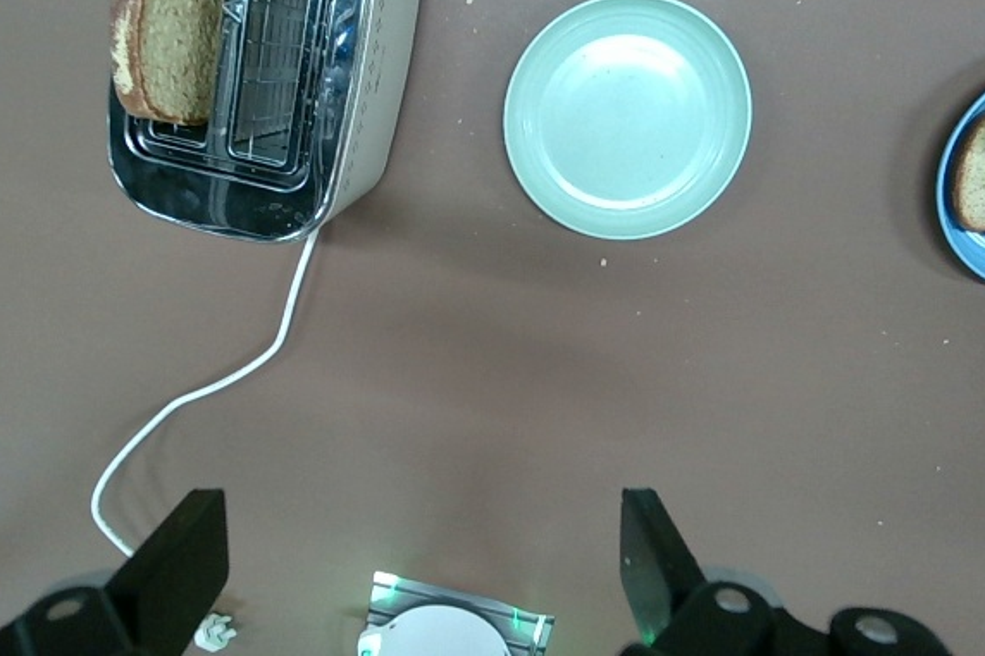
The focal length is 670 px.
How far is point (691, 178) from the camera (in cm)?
56.2
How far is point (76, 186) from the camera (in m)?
0.623
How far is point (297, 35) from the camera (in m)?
0.439
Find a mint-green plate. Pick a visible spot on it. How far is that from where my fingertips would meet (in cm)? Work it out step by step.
Where the fingertips would meet: pixel (427, 502), depth ≈ 16.4 cm
Mint-green plate: pixel (629, 92), depth ≈ 55.2 cm
Ahead = object depth - fingertip depth = 55.2 - 16.4 = 38.8 cm
Right of the fingertips ≈ 14.3 cm
Down from the fingertips ≈ -19.3 cm
Total distance = √(ahead² + right² + down²) = √(38.8² + 14.3² + (-19.3)²) = 45.6 cm
